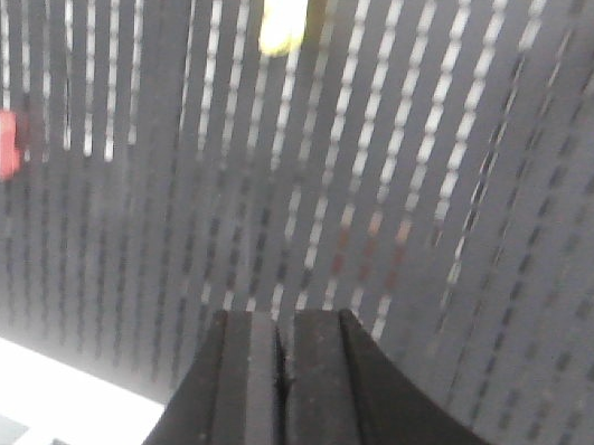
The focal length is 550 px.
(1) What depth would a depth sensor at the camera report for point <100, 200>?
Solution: Point <100, 200> has a depth from the camera of 36.9 cm.
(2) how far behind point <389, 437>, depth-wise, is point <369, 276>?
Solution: Measured from the camera, point <369, 276> sits behind point <389, 437> by 25.2 cm.
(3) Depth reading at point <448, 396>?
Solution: Point <448, 396> has a depth from the camera of 33.2 cm.
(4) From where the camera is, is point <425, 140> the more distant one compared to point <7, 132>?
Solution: nope
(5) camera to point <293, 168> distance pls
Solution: Seen from the camera, point <293, 168> lies at a depth of 31.7 cm.
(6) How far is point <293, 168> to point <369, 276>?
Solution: The distance of point <293, 168> from point <369, 276> is about 7.7 cm.
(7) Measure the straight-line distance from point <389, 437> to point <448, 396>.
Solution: Taking depth into account, point <389, 437> and point <448, 396> are 28.1 cm apart.
